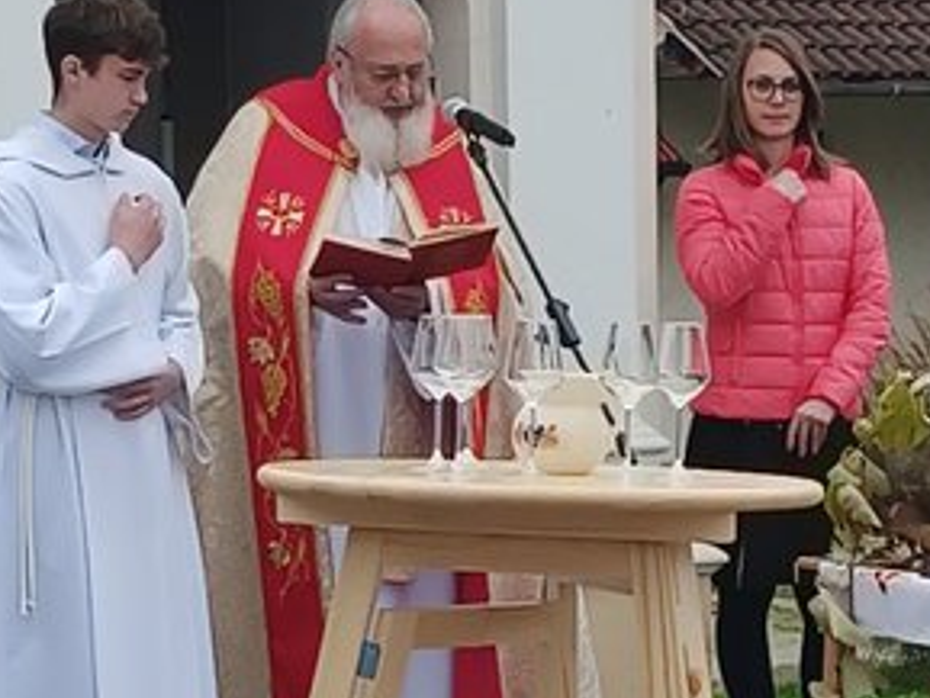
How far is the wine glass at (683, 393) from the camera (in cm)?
718.0
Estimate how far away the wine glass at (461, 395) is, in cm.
703.1
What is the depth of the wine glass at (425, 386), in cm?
707.8
